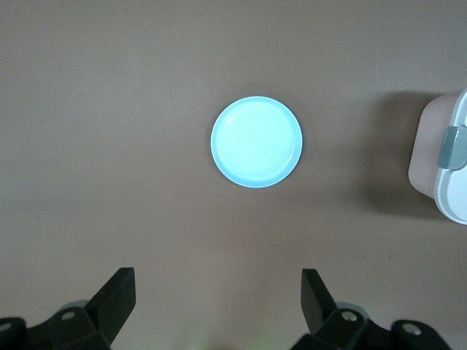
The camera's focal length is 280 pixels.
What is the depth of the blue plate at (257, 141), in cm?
57.2
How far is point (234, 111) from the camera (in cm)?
57.5
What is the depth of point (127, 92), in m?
0.587
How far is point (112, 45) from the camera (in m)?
0.570
